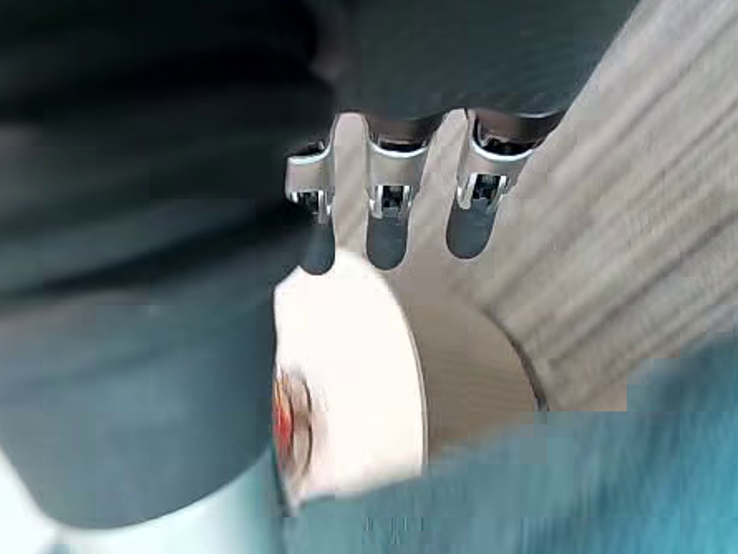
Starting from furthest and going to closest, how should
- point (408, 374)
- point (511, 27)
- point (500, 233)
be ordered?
point (500, 233) > point (408, 374) > point (511, 27)

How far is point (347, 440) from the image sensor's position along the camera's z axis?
610 mm

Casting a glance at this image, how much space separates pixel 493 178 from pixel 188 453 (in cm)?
13.2

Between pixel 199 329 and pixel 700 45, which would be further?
pixel 700 45

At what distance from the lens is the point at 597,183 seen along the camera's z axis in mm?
728

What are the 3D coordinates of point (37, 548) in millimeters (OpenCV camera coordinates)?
(-563, 461, 807)

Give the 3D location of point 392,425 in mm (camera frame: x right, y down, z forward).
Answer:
(26, 169, 559)

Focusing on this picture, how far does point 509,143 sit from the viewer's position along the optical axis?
0.13 meters

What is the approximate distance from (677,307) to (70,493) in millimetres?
682

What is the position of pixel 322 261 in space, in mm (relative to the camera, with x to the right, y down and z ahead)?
(-15, -5, 163)

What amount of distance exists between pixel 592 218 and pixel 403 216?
630mm

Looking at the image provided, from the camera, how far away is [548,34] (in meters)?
0.08

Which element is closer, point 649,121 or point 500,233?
point 649,121

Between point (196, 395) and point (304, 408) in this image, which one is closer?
point (196, 395)

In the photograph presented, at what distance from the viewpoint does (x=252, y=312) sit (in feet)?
0.21

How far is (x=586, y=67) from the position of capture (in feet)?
0.29

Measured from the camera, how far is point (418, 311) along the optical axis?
653 millimetres

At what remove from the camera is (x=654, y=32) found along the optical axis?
2.347 feet

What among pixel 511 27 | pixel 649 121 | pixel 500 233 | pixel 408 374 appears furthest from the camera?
pixel 500 233

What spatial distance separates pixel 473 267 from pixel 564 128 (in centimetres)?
25.8

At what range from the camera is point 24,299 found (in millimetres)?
50

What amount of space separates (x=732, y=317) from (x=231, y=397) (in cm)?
65.2

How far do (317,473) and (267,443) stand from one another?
2.032 feet
